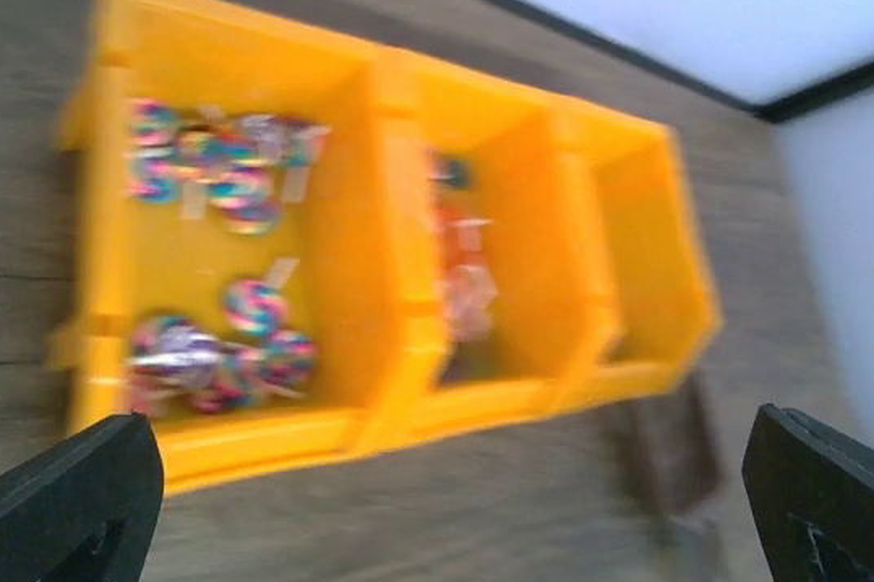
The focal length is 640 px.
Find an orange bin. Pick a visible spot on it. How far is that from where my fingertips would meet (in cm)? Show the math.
Where the fingertips would meet: at (453, 449), depth: about 9.5 cm
Orange bin: at (569, 196), depth: about 34.9 cm
Ahead = object depth - fingertip depth = 34.9 - 9.5 = 25.4 cm
Right of the fingertips: about 6.6 cm
Down from the fingertips: about -4.6 cm
Straight-line distance = sqrt(ahead^2 + right^2 + down^2) = sqrt(25.4^2 + 6.6^2 + (-4.6)^2) = 26.6 cm
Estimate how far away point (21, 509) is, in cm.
6.6
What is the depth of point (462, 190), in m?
0.39
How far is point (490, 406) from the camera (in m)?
0.32
